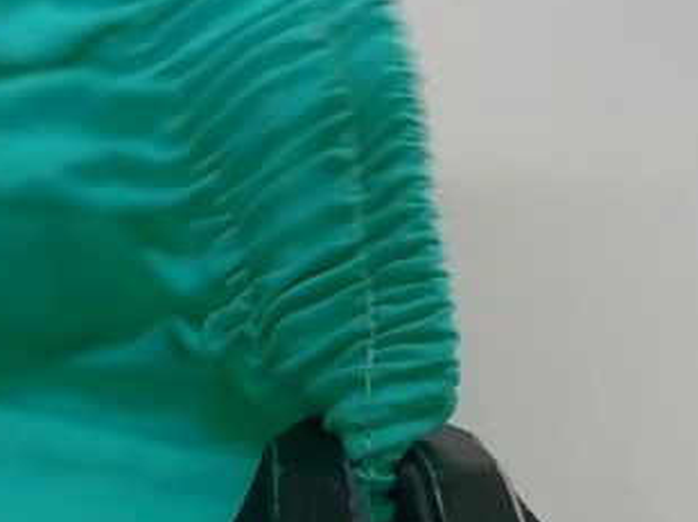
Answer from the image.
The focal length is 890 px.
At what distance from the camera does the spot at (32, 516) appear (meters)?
Around 0.11 m.
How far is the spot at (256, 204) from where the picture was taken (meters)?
Around 0.09 m.
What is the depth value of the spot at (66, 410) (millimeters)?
Around 107 mm.
